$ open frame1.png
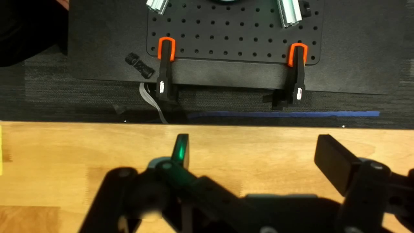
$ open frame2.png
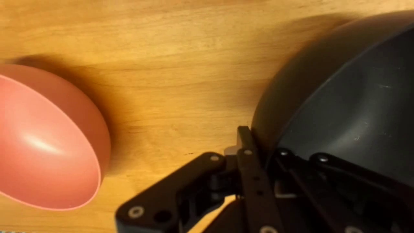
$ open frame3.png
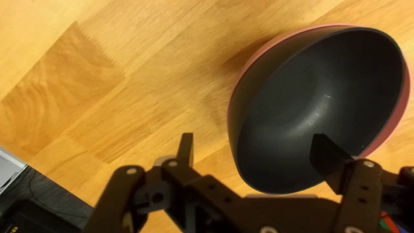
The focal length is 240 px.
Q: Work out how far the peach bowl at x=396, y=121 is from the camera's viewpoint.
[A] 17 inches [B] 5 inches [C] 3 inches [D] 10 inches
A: D
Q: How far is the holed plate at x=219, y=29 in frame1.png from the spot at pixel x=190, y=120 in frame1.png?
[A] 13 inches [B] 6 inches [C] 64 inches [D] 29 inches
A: D
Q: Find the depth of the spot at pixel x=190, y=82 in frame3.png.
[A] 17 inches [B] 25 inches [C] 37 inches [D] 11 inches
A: D
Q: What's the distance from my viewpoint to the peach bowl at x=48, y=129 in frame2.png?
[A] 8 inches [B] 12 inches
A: B
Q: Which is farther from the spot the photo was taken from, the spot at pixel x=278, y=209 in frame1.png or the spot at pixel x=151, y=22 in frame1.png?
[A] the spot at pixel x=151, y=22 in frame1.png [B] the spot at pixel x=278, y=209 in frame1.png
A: A
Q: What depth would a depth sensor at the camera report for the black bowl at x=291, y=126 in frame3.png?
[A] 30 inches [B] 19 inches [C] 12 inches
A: C
